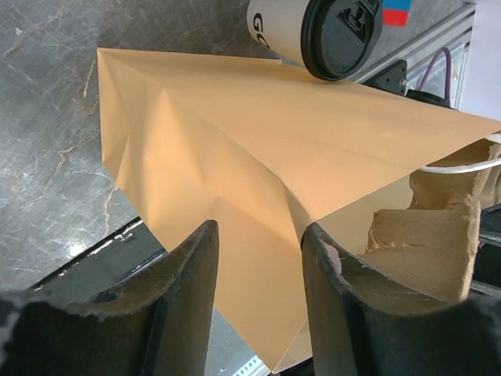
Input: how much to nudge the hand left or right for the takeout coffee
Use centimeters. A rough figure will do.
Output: right: 5
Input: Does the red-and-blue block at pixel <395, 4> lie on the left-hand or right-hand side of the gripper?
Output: right
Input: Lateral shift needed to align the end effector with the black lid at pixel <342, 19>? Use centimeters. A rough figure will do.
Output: right: 7
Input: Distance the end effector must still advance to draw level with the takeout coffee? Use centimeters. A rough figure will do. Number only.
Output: 20
